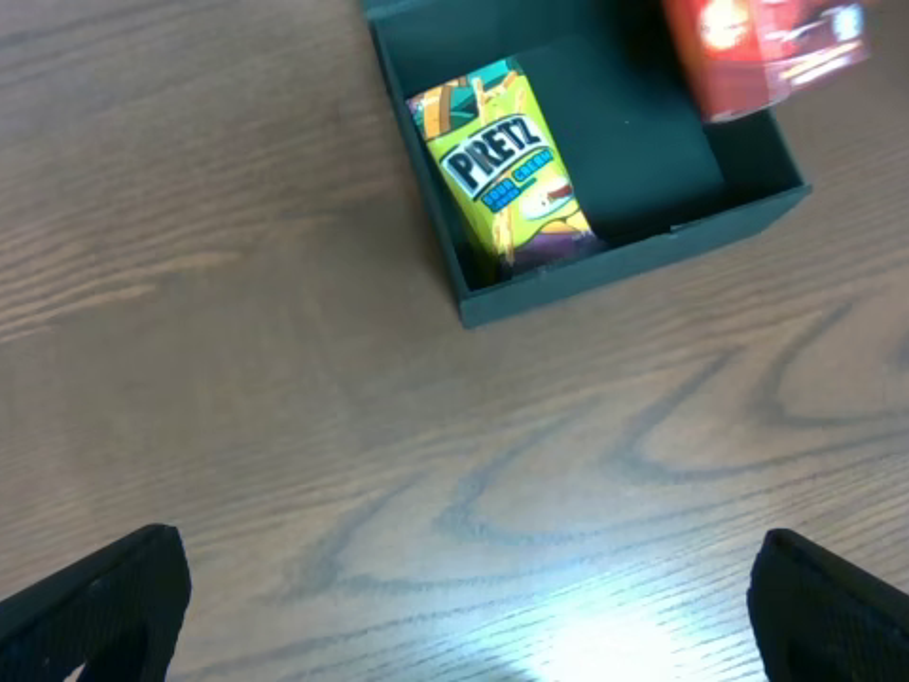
If I add a logo on one half, which half keeps it off the red Hello Panda box at [758, 46], right or left?
=> Left
Would the red Hello Panda box at [758, 46] get closer to the centre if the camera's view shifted right?
=> Yes
